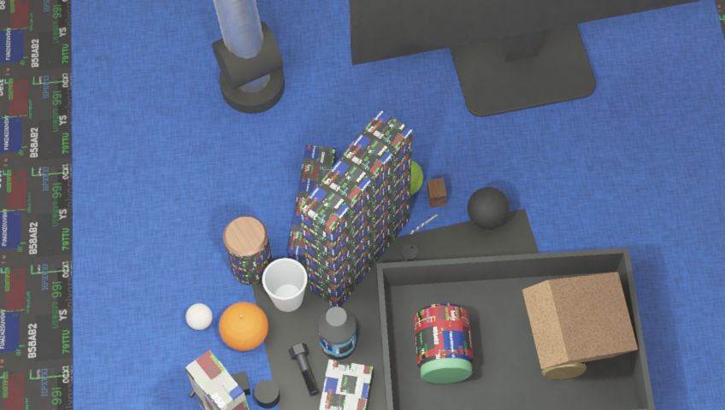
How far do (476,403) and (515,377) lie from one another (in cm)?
7.3

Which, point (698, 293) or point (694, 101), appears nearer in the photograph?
point (698, 293)

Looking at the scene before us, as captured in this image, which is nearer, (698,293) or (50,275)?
(698,293)

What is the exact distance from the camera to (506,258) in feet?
6.739

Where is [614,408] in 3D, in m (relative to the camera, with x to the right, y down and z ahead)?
(0.372, 0.302, 2.024)

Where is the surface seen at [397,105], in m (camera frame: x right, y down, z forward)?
(0.057, -0.164, 2.259)

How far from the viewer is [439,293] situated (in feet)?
6.917

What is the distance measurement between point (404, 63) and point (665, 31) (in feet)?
1.463

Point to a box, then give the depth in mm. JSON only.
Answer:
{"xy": [579, 319], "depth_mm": 1937}

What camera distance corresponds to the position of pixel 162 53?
2.309 meters

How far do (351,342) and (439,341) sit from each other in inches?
5.25

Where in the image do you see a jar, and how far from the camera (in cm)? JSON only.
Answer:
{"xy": [443, 343], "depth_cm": 198.6}

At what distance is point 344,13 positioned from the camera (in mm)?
2340

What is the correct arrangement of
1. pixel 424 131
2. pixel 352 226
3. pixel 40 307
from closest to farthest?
1. pixel 352 226
2. pixel 424 131
3. pixel 40 307

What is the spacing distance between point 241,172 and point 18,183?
1.198 metres

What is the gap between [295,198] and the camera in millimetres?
2186

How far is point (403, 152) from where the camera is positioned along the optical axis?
192.1 cm

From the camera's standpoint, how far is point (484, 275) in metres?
2.100

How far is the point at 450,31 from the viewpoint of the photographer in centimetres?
214.1
